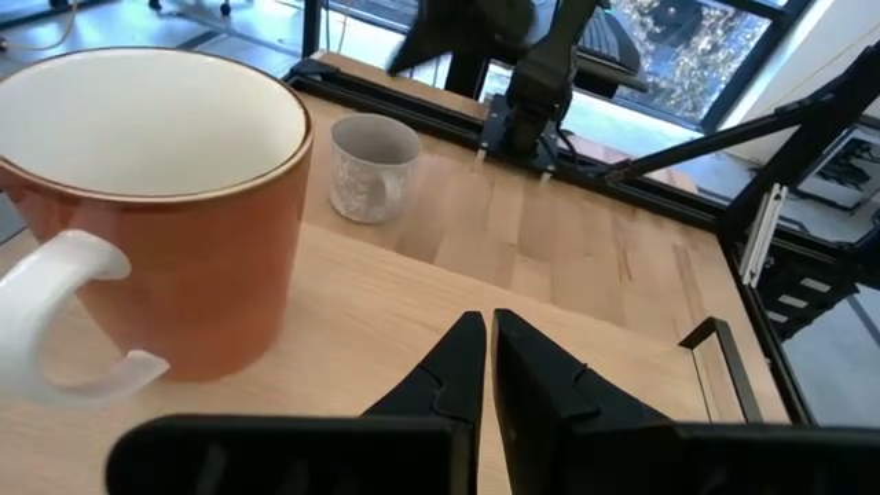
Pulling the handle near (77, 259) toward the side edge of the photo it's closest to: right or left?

Left

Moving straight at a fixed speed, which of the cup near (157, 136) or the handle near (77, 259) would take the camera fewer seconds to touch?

The handle

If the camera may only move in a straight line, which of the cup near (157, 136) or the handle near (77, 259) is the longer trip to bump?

The cup

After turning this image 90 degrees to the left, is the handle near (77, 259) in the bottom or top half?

Bottom

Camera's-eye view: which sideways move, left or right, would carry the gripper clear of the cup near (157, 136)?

Right

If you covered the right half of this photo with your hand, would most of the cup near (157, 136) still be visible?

Yes

